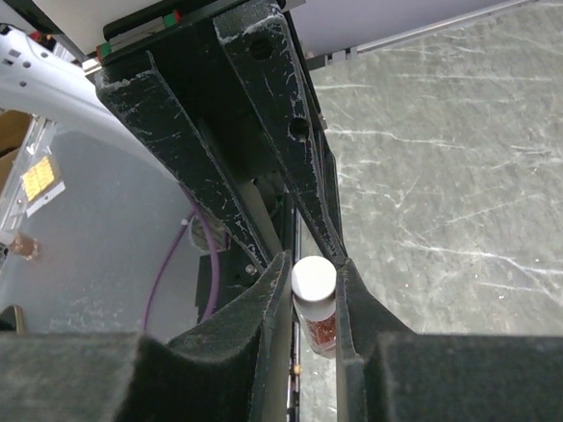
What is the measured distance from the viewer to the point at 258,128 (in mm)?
171

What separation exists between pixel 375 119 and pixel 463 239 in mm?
204

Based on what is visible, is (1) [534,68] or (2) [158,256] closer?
(1) [534,68]

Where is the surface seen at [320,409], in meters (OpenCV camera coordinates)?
(0.038, 0.191, 0.396)

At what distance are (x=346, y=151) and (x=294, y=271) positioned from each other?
1.349 feet

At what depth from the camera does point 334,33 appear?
0.640m

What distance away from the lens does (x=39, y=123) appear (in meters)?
0.901

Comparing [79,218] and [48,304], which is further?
[79,218]

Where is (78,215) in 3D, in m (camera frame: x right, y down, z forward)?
(-0.315, 0.008, 0.695)

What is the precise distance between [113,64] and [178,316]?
41.7 centimetres

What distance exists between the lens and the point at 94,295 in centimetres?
59.6

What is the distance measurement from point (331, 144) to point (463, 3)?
29.4 cm

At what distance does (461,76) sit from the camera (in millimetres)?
507

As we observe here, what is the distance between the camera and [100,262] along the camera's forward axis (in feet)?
2.040

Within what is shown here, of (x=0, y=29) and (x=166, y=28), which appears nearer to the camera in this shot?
(x=166, y=28)

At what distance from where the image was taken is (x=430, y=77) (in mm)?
528

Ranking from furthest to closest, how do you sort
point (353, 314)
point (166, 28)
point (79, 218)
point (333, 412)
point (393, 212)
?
point (79, 218)
point (393, 212)
point (333, 412)
point (166, 28)
point (353, 314)

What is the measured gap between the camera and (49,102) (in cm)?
40.1

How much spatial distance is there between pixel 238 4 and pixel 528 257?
0.363 m

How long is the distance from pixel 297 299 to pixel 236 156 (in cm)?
7.3

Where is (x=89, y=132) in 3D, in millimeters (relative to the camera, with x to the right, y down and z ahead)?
(-180, -74, 418)

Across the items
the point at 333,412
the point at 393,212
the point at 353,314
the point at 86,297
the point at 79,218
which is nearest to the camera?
the point at 353,314

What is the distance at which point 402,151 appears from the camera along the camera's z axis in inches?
19.40
